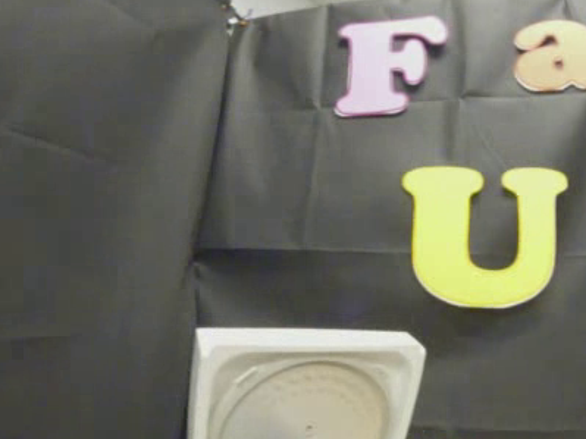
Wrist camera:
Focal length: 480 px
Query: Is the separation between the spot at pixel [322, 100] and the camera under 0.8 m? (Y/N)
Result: N
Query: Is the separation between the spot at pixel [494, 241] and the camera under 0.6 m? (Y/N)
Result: N
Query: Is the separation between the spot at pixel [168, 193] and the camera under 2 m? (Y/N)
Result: Y
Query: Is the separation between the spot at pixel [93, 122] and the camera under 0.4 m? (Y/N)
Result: N
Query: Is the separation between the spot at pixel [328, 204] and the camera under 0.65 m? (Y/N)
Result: N
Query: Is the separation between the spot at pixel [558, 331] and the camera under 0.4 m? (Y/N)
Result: N
